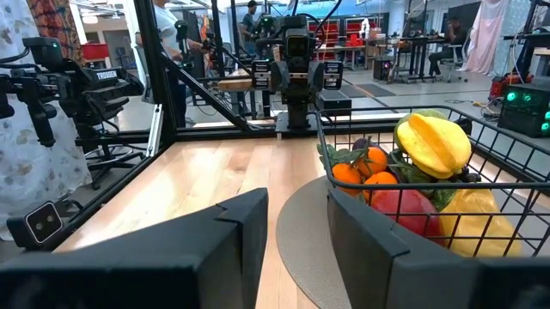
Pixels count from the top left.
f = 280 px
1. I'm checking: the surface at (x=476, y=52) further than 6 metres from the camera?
no
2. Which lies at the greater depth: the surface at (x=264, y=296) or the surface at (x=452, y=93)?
the surface at (x=452, y=93)
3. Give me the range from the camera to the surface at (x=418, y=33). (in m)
4.14 metres
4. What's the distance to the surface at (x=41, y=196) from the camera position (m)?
1.56 metres
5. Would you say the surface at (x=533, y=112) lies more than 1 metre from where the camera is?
yes
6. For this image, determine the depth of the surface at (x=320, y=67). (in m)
0.62 metres
